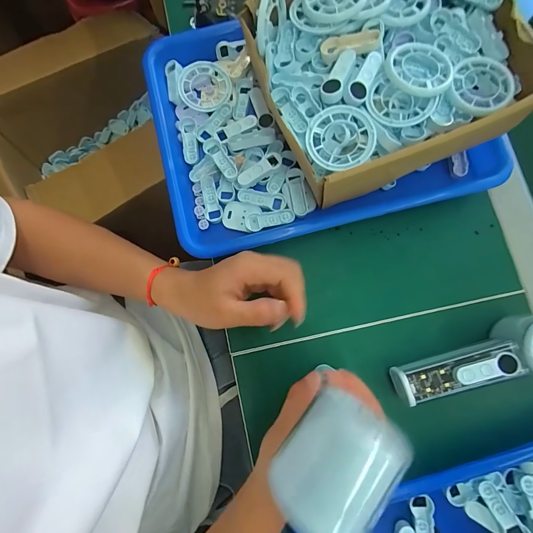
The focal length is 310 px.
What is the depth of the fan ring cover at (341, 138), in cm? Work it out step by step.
Opposite edges: (304, 138), (376, 138)
Actual span: about 6.2 cm
Span in pixels = 376 - 304 = 72 px
Depth = focal length * actual span / span in pixels = 310 * 6.2 / 72 = 26.7 cm
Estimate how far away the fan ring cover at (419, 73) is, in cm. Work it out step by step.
Opposite edges: (384, 70), (453, 70)
Actual span: about 5.8 cm
Span in pixels = 453 - 384 = 69 px
Depth = focal length * actual span / span in pixels = 310 * 5.8 / 69 = 26.1 cm
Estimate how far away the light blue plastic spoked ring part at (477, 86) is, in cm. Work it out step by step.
Opposite edges: (446, 92), (517, 92)
Actual span: about 6.0 cm
Span in pixels = 517 - 446 = 71 px
Depth = focal length * actual span / span in pixels = 310 * 6.0 / 71 = 26.2 cm
